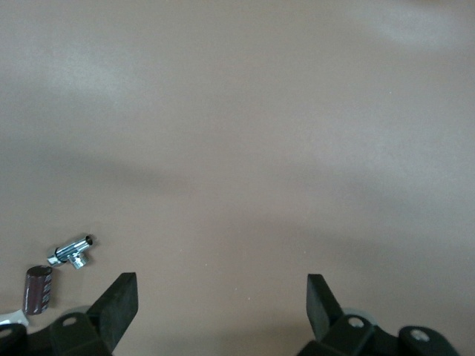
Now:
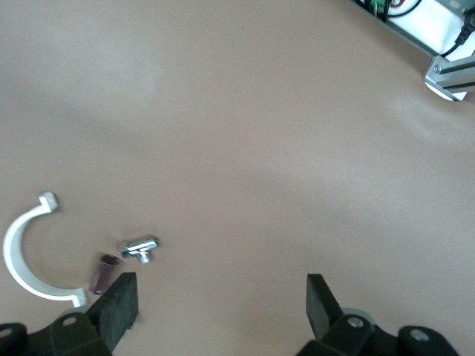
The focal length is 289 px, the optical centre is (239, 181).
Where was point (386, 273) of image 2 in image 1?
[386, 230]
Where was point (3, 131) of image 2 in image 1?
out of view
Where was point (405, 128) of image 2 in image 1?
[371, 39]
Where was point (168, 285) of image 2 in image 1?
hidden
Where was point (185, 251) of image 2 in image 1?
[129, 246]
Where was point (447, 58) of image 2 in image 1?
out of view
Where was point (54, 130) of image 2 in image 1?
out of view
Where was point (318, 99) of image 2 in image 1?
[247, 23]
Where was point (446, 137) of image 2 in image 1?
[429, 39]
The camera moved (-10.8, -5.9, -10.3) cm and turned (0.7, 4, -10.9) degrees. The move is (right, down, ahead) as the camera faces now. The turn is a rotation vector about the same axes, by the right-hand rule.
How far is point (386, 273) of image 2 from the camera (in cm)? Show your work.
Match in image 1: (386, 230)
Lens distortion: small
Corrected for the turn = (386, 230) rotated by (-0.7, -4, 10.9) degrees = (350, 256)
Parallax in x = 350 - 386 = -36 px
Pixels from centre = 350 - 239 = 111 px
Depth = (focal length × move right - pixels from centre × move ahead) / parallax = (289 × (-10.8) - 111 × (-10.3)) / (-36) = (-3121.2 - (-1143.3)) / (-36) = -1977.9 / (-36) = 54.9 cm
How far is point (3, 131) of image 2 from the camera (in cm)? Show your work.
Match in image 1: out of view, so can't triangulate
Depth by eye ≈ 44.1 cm
